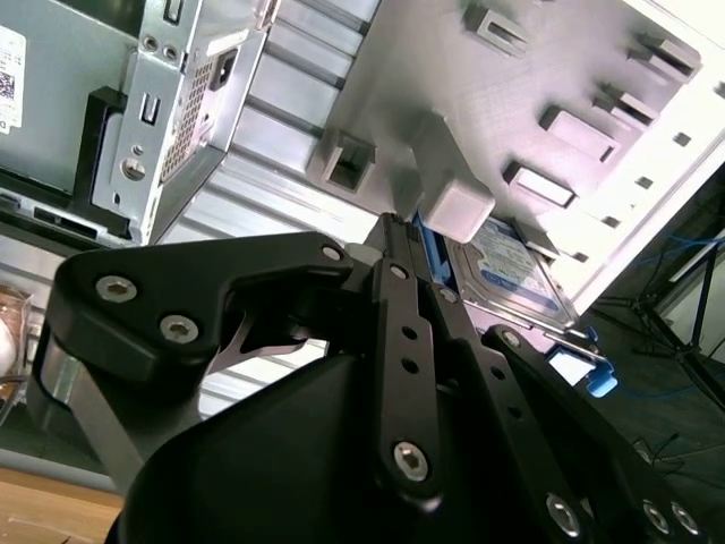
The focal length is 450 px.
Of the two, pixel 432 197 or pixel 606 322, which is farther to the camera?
pixel 606 322

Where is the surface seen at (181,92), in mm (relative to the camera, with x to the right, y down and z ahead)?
(-66, -65, 165)

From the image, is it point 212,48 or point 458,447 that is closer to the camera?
point 458,447

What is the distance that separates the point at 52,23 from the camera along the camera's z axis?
16.4 centimetres

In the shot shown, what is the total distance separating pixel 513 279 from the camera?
11.18 inches

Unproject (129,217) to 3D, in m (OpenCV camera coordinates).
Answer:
(-0.099, -0.023, 0.191)

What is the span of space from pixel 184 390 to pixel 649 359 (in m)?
1.822

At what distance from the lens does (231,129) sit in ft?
1.098

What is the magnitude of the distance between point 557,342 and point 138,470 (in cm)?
23.9

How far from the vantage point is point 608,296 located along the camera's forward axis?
1.397 metres

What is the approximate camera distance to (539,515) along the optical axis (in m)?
0.062

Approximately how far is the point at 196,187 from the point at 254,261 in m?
0.210

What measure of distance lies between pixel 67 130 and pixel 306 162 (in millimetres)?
190

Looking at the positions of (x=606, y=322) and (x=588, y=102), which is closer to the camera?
(x=588, y=102)

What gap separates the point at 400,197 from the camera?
36.2 centimetres

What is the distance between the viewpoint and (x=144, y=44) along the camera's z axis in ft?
0.506

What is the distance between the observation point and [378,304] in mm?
102

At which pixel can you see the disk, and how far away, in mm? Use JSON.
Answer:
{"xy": [510, 266], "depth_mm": 298}
